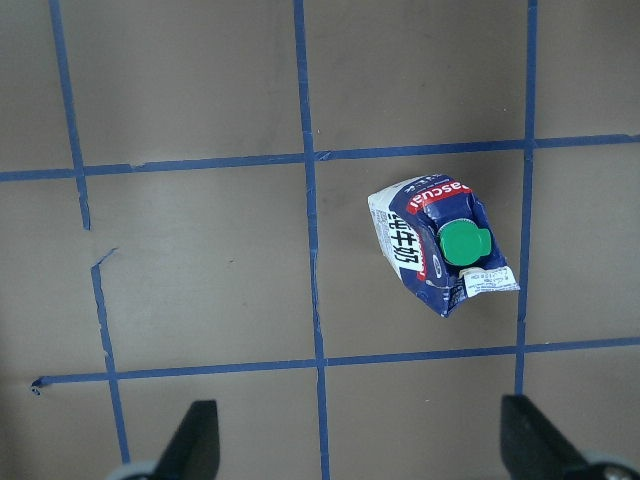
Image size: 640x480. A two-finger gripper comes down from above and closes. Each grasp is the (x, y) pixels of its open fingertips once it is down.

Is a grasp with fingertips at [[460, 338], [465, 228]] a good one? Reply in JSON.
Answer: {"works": false, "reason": "finger_hits_object"}

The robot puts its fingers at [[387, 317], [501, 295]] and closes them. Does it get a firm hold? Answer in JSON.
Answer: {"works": false, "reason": "slips"}

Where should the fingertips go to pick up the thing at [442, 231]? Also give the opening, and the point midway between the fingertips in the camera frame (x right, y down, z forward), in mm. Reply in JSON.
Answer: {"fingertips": [[407, 304], [516, 257]], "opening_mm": 88, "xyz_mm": [104, 31, 348]}

